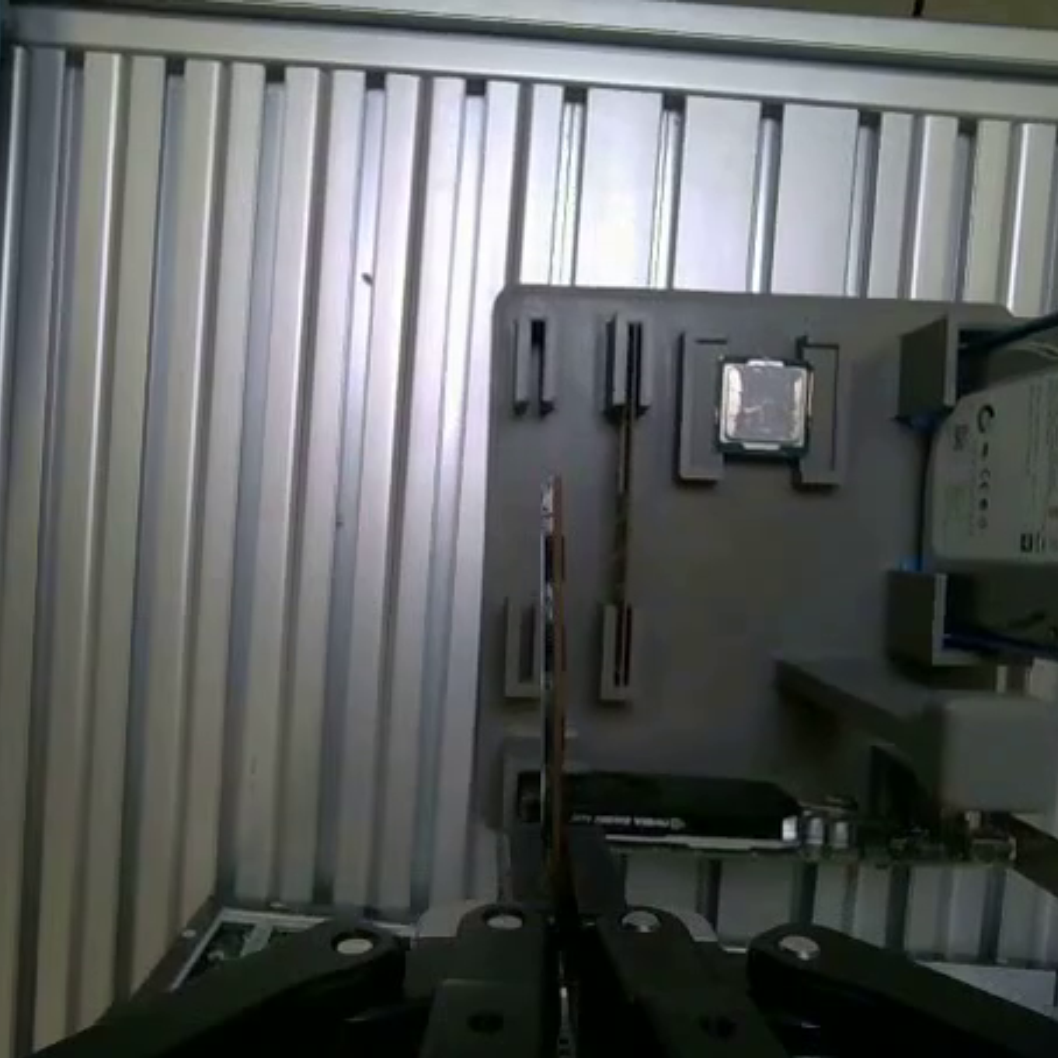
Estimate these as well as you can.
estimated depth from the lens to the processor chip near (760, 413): 34.7 cm.
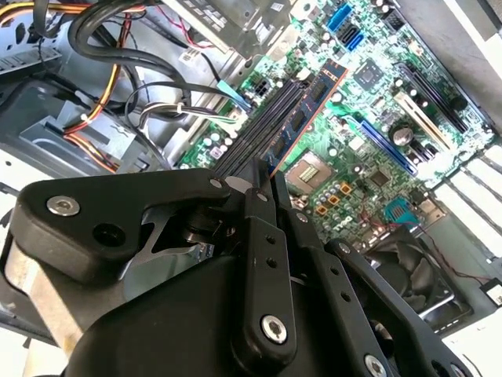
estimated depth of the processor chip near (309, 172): 34.3 cm.
